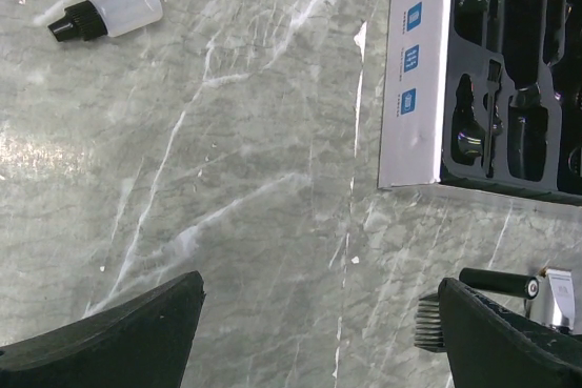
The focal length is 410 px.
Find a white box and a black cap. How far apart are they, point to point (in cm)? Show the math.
White box: at (410, 164), depth ≈ 27.7 cm
Black cap: at (82, 22), depth ≈ 20.0 cm
Offset in the image plane ≈ 18.4 cm
Depth offset = 27.7 − 20.0 = 7.7 cm
Total distance = √(offset in the image plane² + depth offset²) = √(18.4² + 7.7²) = 19.9 cm
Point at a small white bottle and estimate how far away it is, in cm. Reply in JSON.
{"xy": [127, 6], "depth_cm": 20.9}
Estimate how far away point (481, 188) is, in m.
0.298
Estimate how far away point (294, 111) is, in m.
0.275
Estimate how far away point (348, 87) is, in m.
0.296
